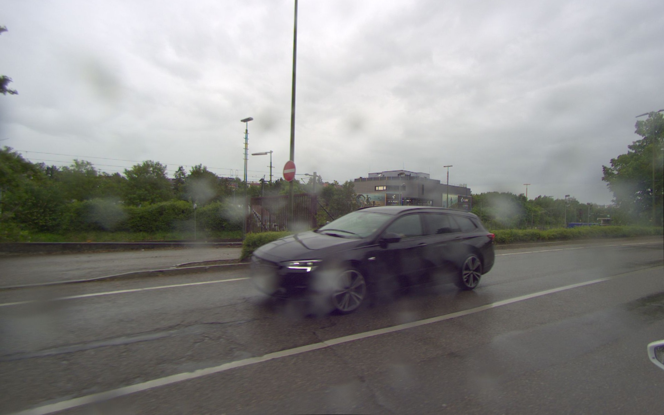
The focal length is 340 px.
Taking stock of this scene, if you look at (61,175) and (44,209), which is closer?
(44,209)

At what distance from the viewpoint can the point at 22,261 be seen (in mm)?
7708

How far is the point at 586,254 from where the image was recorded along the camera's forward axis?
10.6m

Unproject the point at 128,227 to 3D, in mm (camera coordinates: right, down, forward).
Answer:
(-26850, 2198, 44275)

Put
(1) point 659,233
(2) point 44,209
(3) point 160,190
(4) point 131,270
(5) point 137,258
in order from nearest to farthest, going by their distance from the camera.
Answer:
(4) point 131,270 < (5) point 137,258 < (1) point 659,233 < (2) point 44,209 < (3) point 160,190

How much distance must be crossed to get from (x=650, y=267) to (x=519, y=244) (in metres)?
4.50

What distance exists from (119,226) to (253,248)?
142ft

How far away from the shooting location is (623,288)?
656 cm

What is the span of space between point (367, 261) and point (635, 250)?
12483mm

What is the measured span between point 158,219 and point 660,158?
51.5 meters

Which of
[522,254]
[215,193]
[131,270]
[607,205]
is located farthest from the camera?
[215,193]

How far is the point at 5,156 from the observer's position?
9.28 m

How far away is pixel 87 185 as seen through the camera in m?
47.8

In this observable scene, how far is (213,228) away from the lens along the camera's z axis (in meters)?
50.6

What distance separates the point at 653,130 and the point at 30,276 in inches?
1435

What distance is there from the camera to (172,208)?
154 feet

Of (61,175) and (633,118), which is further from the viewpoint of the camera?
(61,175)

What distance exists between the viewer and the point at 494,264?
6.80 metres

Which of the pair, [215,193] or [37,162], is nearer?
[37,162]

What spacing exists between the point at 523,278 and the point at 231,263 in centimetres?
626

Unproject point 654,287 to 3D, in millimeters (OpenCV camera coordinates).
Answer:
(6115, 1429, 6503)

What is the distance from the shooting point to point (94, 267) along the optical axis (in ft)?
24.1

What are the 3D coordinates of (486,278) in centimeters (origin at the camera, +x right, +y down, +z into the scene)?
(304, 131, 682)
